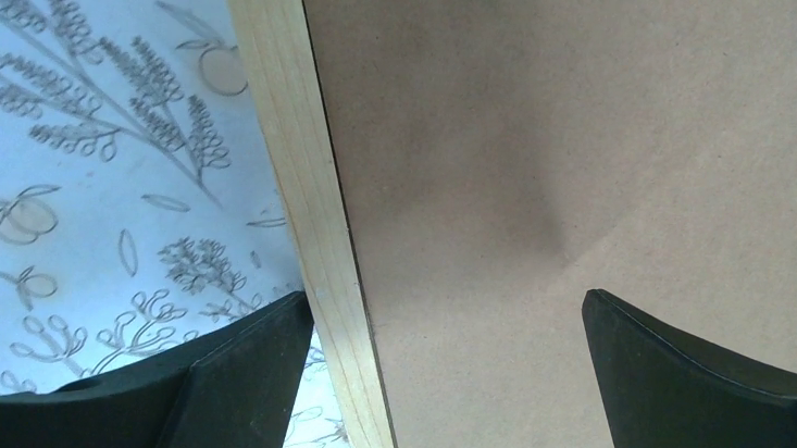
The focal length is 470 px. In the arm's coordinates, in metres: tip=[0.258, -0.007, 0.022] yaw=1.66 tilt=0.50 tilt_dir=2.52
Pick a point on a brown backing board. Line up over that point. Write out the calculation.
Brown backing board: pixel (625, 132)
Spot straight below the gripper: (440, 277)
Offset right in the image ≈ 0.068 m
Offset up in the image ≈ 0.043 m
Image right, in the arm's axes = (cos(yaw), sin(yaw)) = (cos(1.66), sin(1.66)) = (-0.089, 0.996)
Image up, in the arm's axes = (-sin(yaw), cos(yaw)) = (-0.996, -0.089)
Move = offset right · image right + offset up · image up = 0.068 · (-0.089, 0.996) + 0.043 · (-0.996, -0.089) = (-0.049, 0.064) m
New position = tip + move = (0.258, -0.007) + (-0.049, 0.064) = (0.209, 0.057) m
Length of the move = √((-0.049)² + 0.064²) = 0.081 m
Already lined up (within 0.02 m)? 0.081 ≥ 0.02, so no
